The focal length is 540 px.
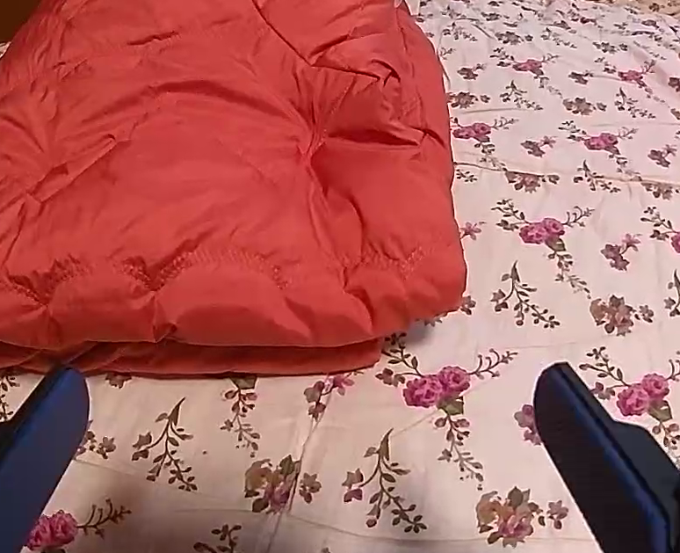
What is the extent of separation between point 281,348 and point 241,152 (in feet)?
0.28

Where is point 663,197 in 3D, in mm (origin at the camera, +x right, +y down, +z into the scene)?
(218, -47, 312)

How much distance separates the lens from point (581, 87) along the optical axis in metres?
0.41

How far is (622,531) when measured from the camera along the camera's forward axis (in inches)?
2.87

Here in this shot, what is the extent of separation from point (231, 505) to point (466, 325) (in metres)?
0.14

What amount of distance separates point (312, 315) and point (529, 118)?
0.898 ft

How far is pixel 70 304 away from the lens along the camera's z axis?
0.19 meters

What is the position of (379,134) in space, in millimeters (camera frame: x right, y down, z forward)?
(18, -62, 231)

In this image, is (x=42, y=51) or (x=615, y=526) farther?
(x=42, y=51)

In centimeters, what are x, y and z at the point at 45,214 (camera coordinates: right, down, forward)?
(-11.8, -2.3, 19.2)

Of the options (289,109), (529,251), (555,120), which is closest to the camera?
(289,109)

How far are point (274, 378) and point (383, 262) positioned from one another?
0.08m

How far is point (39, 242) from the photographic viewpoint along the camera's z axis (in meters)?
0.19

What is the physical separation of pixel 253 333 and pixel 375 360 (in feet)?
0.22

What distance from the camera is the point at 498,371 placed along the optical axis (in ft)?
0.79

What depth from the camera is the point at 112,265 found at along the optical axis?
7.37 inches

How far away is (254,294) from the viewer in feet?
0.65

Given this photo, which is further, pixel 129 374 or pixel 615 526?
pixel 129 374

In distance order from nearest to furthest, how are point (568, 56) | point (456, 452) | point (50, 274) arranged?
point (50, 274) < point (456, 452) < point (568, 56)

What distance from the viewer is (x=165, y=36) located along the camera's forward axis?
0.24 meters

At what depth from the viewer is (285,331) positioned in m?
0.20

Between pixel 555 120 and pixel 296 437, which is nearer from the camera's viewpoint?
pixel 296 437

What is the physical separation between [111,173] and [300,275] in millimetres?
88
